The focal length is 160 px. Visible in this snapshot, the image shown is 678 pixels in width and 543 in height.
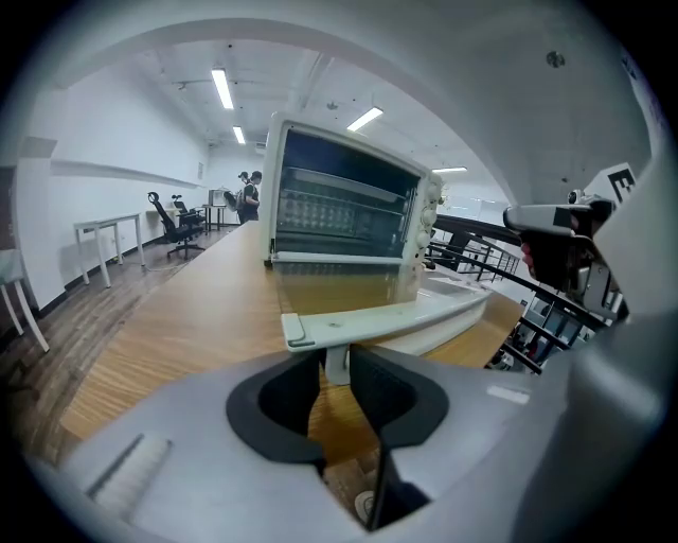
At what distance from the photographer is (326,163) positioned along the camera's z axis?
0.284 meters

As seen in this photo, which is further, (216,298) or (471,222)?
(471,222)

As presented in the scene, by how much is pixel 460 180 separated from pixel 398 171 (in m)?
6.580

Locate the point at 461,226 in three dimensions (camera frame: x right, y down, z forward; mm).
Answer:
(805, -276, 852)

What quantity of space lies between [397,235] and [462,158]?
19.854 feet

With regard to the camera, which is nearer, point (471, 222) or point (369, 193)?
point (369, 193)

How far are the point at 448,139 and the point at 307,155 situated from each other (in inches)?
211.42

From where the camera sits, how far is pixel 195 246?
2355mm

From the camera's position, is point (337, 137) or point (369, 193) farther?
point (369, 193)

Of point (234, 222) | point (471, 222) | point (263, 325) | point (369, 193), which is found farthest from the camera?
point (234, 222)

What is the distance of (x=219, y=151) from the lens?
13.921 ft

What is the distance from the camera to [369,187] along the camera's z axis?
0.340m

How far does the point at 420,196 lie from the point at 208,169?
7.179 metres

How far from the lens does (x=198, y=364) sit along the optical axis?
0.324ft

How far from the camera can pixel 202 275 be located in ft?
0.768

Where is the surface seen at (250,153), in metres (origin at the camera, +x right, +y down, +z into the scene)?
(-3.117, -4.255, 4.664)

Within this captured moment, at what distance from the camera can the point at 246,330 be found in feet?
0.493

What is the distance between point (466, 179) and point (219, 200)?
8.140 meters

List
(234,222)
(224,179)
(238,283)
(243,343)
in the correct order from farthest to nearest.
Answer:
1. (234,222)
2. (224,179)
3. (238,283)
4. (243,343)

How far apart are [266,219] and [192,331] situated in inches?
7.54

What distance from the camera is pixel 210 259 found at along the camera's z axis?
303 mm

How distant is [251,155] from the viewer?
15.430 feet

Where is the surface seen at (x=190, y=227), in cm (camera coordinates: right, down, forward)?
(-245.5, -70.8, 209.1)
